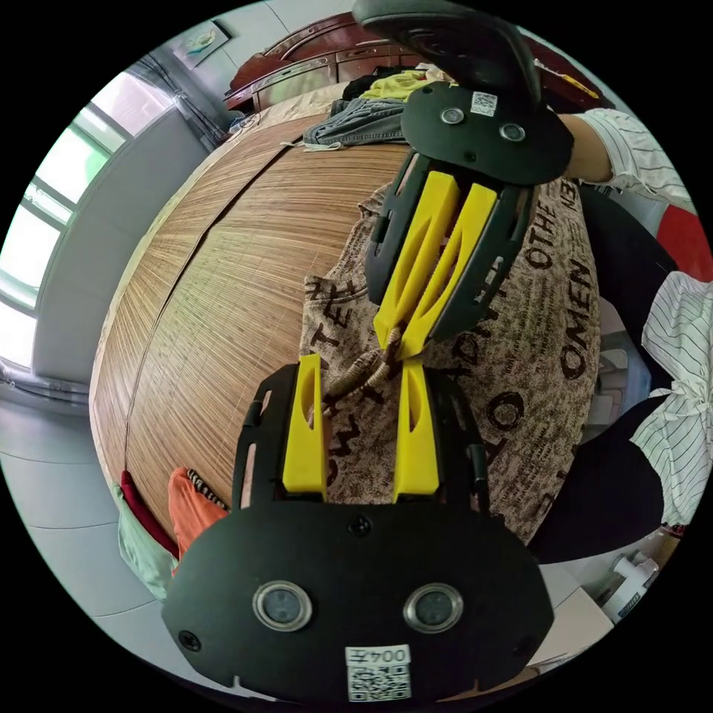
The camera is separated from the bamboo mat located at (223, 283) by 392 millimetres.
Comparing how far the patterned shirt located at (520, 356) and the surface at (321, 254) are from the camera, the farther is the surface at (321, 254).
Measured in 3D, the distance from the bamboo mat located at (223, 283) to the patterned shirt located at (520, 356) is 555 millimetres.
The camera depth at the surface at (227, 268) is 399 millimetres.
The estimated distance from the surface at (355, 339) to the surface at (318, 316) is 62 millimetres.
